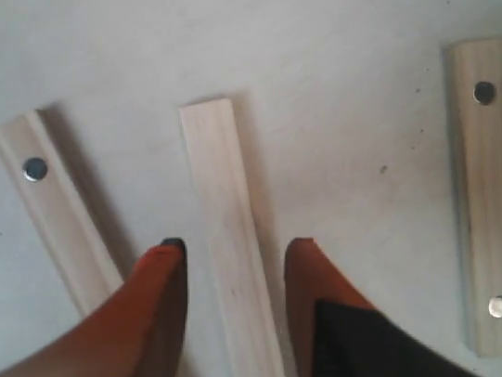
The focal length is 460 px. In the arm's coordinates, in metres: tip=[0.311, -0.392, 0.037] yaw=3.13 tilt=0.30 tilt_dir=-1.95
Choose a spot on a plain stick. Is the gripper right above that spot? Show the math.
Plain stick: pixel (222, 188)
Spot straight below the gripper: (227, 234)
Offset right in the picture ≈ -0.002 m
Offset up in the picture ≈ 0.016 m
Picture right, in the arm's axes = (cos(yaw), sin(yaw)) = (cos(3.13), sin(3.13)) = (-1.000, 0.012)
Picture up, in the arm's axes = (-sin(yaw), cos(yaw)) = (-0.012, -1.000)
Move = offset right × picture right + offset up × picture up = -0.002 × (-1.000, 0.012) + 0.016 × (-0.012, -1.000) = (0.002, -0.016) m
Goal = tip + move = (0.311, -0.392) + (0.002, -0.016) = (0.313, -0.408) m
Distance to move = √(0.002² + (-0.016)²) = 0.016 m
Lined up (within 0.02 m)? 0.016 < 0.02, so yes
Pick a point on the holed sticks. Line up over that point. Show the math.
Holed sticks: pixel (51, 199)
Spot straight below the gripper: (227, 234)
Offset right in the picture ≈ -0.058 m
Offset up in the picture ≈ 0.013 m
Picture right, in the arm's axes = (cos(yaw), sin(yaw)) = (cos(3.13), sin(3.13)) = (-1.000, 0.012)
Picture up, in the arm's axes = (-sin(yaw), cos(yaw)) = (-0.012, -1.000)
Move = offset right × picture right + offset up × picture up = -0.058 × (-1.000, 0.012) + 0.013 × (-0.012, -1.000) = (0.058, -0.014) m
Goal = tip + move = (0.311, -0.392) + (0.058, -0.014) = (0.369, -0.406) m
Distance to move = √(0.058² + (-0.014)²) = 0.060 m
Already lined up (within 0.02 m)? 0.060 ≥ 0.02, so no
